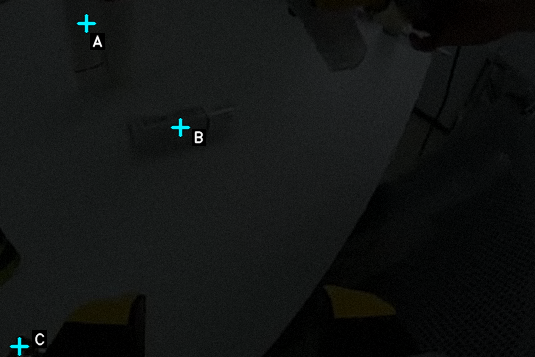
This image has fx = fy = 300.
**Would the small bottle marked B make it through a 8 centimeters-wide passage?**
Yes

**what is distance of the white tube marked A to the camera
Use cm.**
Approx. 29.8 centimeters

